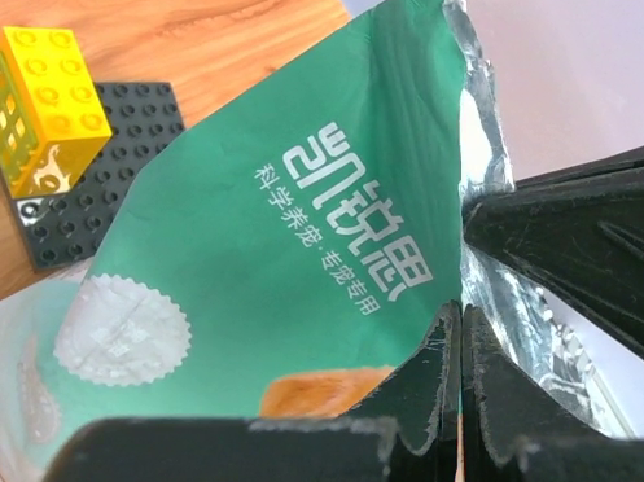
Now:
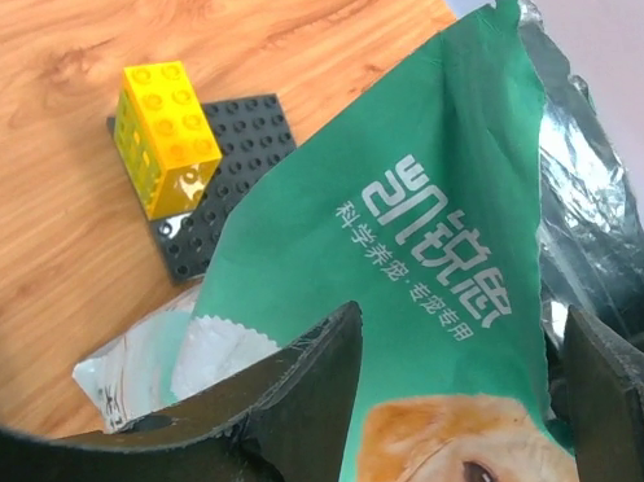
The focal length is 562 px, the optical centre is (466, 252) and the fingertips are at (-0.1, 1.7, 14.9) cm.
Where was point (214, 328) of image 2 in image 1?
[113, 287]
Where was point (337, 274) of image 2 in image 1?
[250, 237]
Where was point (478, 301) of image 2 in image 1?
[386, 273]
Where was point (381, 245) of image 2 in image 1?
[298, 208]
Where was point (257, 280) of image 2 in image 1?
[165, 239]
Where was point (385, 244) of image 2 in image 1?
[302, 207]
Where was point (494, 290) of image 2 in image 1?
[402, 261]
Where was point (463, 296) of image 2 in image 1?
[372, 267]
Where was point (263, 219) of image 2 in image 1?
[178, 177]
